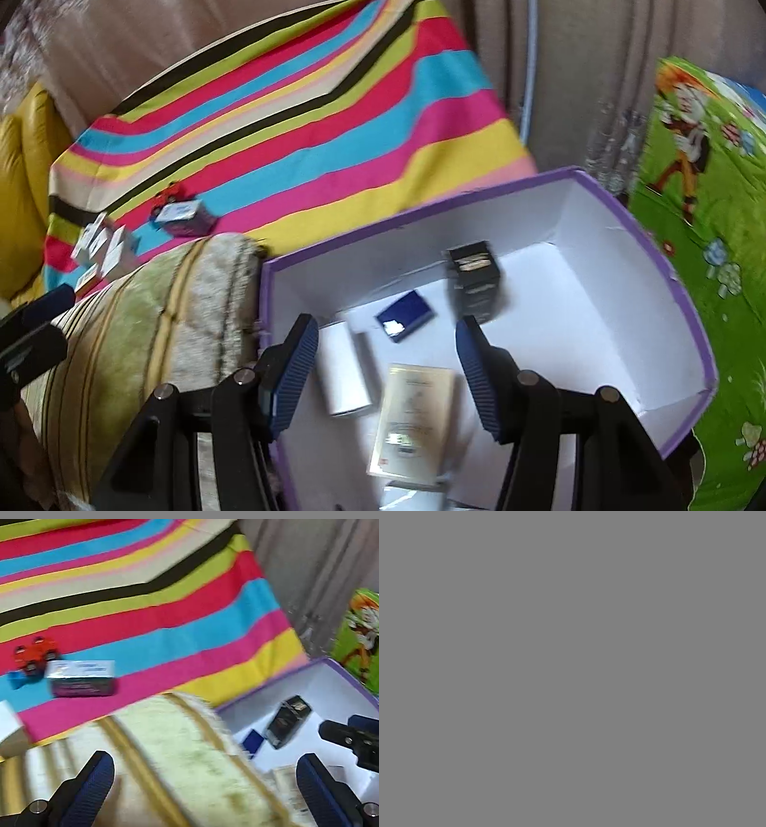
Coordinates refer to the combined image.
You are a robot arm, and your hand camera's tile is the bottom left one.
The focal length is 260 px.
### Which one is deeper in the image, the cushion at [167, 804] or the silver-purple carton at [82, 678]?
silver-purple carton

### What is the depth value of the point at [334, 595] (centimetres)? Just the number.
90.5

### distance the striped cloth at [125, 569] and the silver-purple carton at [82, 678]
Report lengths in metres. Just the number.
0.340

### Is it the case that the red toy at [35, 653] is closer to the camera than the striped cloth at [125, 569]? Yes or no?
yes

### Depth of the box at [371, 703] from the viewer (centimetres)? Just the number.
37.0

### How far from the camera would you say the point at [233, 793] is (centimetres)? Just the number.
14.4

